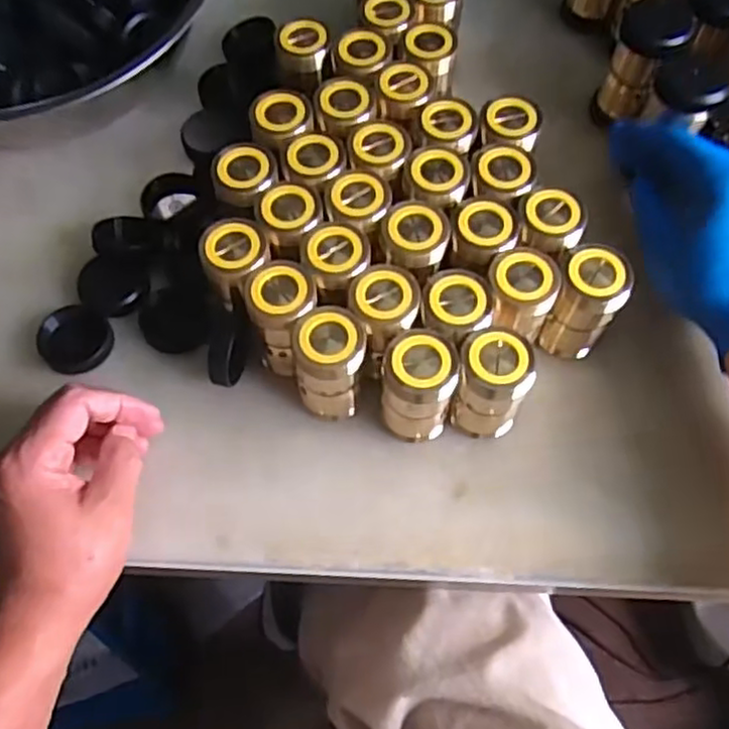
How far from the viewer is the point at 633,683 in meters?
1.069

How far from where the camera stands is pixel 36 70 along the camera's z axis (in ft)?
1.577

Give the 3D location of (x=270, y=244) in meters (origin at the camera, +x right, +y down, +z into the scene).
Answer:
(-0.056, -0.072, 0.424)

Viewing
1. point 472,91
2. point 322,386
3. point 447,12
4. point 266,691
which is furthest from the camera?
point 266,691

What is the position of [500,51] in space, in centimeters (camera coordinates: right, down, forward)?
(11.1, -25.6, 58.5)

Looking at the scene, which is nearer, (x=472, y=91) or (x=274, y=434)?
(x=274, y=434)

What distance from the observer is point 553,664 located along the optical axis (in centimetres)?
43.5

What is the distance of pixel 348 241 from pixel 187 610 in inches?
32.80

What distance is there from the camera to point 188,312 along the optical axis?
0.460 meters

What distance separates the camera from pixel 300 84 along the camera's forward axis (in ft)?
1.621

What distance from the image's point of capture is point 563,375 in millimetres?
460

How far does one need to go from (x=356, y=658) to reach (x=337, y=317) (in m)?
0.241

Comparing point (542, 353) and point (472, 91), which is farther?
point (472, 91)

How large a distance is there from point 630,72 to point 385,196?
0.698ft

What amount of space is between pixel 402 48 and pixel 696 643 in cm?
94.1

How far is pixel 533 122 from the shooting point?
450 mm

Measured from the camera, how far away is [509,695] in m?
0.406

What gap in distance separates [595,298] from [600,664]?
34.78 inches

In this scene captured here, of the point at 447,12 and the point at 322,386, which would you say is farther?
the point at 447,12

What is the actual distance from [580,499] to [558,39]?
38.2cm

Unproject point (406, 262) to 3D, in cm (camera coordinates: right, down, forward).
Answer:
(2.5, -6.0, 42.1)

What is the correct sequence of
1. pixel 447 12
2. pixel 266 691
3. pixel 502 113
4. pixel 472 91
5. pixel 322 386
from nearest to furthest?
pixel 322 386
pixel 502 113
pixel 447 12
pixel 472 91
pixel 266 691

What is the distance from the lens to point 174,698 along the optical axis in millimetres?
1039
